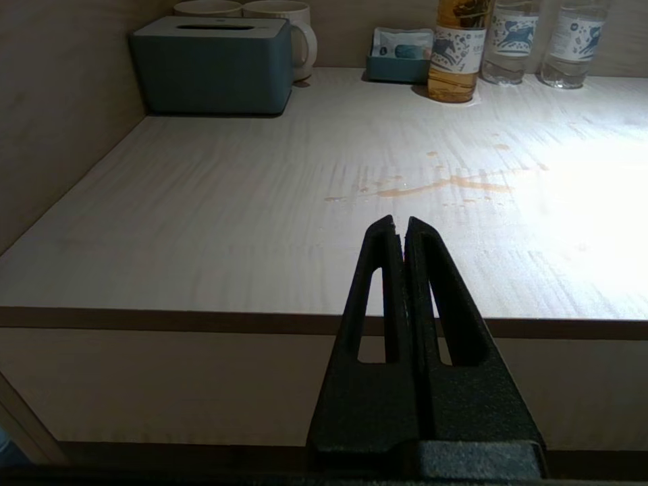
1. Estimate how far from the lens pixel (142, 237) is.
33.3 centimetres
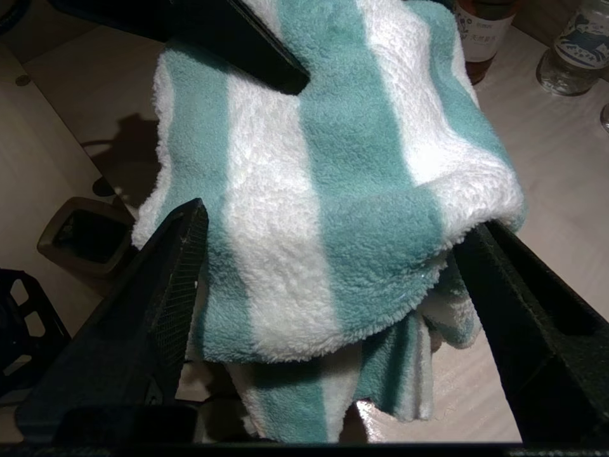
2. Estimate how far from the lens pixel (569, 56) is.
40.0 centimetres
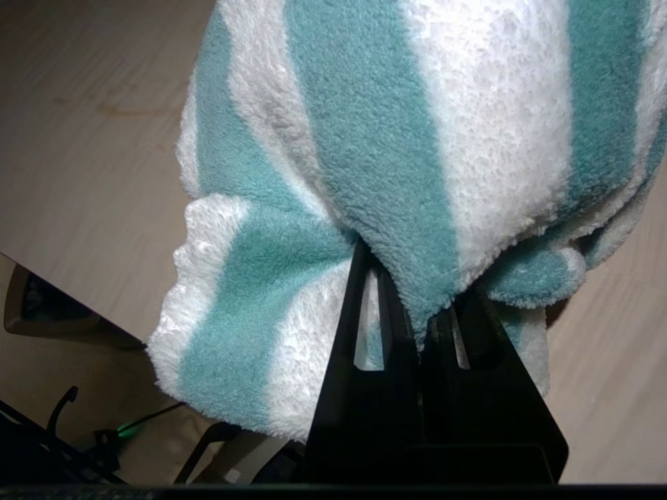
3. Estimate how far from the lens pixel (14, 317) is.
95.8 centimetres
